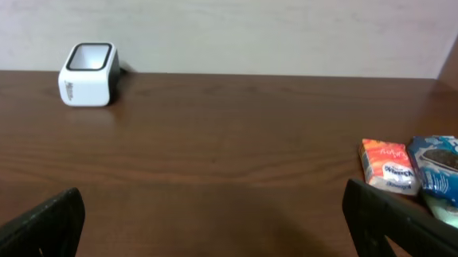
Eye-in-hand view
(1) Measure how far the blue packet near (436, 150) is from the gripper's fingertips. Answer in a sentence.
Solution: Right now, the blue packet near (436, 150) is 342 mm from the gripper tips.
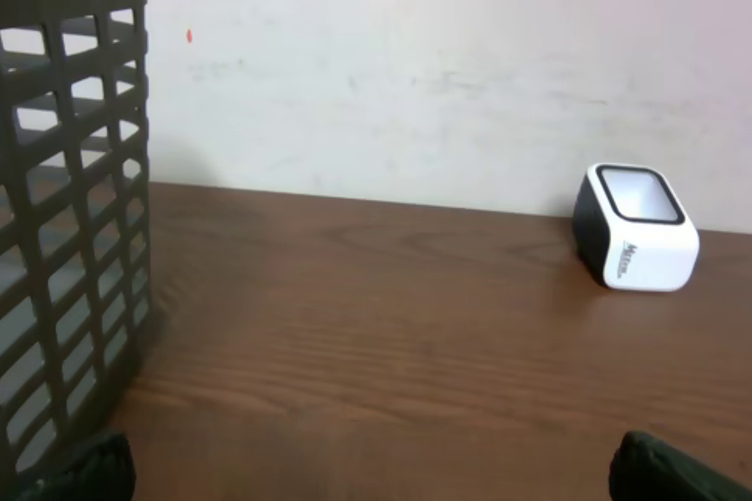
(2) Measure how far the white box scanner near (636, 234) is from the gripper's fingertips. Answer in a sentence.
Solution: Right now, the white box scanner near (636, 234) is 443 mm from the gripper tips.
